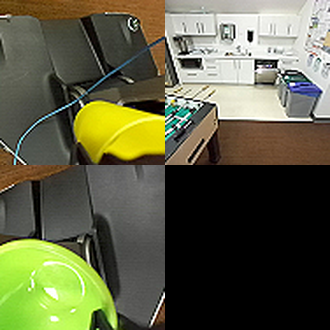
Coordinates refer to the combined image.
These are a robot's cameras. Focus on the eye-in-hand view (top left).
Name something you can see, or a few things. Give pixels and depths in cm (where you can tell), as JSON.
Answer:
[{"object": "yellow bowl", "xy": [128, 132], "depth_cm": 16.4}, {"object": "thin blue cable", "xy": [99, 83]}]

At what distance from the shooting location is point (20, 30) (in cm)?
42.7

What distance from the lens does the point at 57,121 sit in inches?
15.66

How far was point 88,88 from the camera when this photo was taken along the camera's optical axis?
1.539ft

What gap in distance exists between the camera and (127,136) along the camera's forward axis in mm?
164

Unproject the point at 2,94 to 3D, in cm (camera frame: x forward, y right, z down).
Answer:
(36.5, -19.5, 2.8)

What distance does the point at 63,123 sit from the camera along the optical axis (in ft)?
1.291

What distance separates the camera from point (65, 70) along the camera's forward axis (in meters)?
0.496

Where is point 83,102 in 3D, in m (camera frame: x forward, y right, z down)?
(0.359, 0.001, 0.045)

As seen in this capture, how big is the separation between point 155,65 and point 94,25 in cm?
29.1

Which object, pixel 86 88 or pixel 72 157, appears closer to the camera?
pixel 72 157

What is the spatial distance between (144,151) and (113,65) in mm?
431

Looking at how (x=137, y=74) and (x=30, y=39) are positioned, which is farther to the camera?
(x=137, y=74)

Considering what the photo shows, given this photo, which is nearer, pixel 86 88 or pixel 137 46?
pixel 86 88

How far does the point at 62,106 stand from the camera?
393 millimetres

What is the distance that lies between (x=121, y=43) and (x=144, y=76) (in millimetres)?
147

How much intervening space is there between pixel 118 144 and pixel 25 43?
368 millimetres

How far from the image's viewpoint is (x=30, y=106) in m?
0.387
